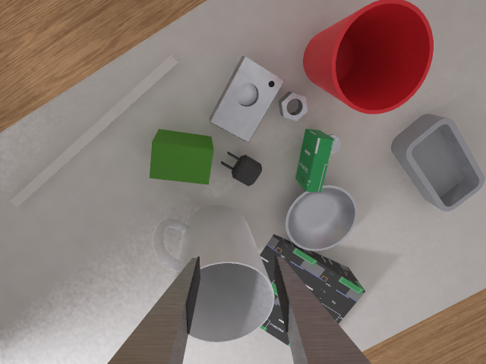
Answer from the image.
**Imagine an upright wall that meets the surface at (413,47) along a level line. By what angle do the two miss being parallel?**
about 7°

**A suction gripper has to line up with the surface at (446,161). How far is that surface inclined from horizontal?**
about 0°

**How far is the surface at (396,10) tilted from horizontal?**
about 83°

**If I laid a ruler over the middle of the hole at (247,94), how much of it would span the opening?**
about 22 mm

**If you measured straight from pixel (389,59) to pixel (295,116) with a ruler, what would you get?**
about 97 mm

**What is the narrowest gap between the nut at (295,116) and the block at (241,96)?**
about 11 mm

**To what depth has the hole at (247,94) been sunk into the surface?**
about 10 mm

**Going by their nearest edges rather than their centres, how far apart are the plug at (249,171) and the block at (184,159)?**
about 13 mm

